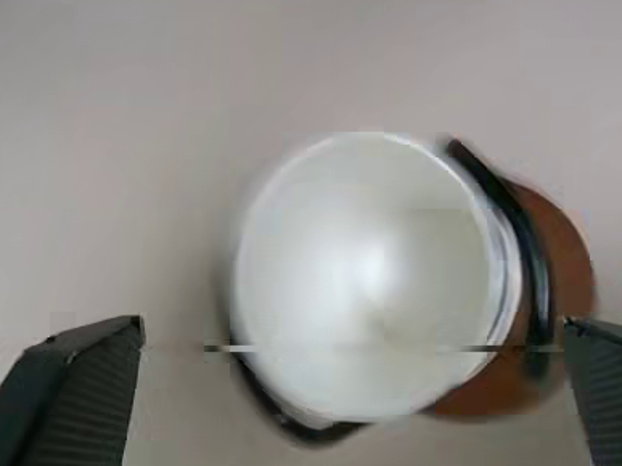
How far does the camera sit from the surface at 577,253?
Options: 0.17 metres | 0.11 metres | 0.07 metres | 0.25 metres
0.25 metres
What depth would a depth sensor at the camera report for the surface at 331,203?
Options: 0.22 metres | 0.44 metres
0.22 metres
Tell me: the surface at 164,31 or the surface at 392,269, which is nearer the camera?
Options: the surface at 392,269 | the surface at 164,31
the surface at 392,269
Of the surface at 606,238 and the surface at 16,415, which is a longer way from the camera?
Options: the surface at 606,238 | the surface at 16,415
the surface at 606,238
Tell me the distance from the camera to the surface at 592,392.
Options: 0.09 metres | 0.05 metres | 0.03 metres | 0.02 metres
0.09 metres
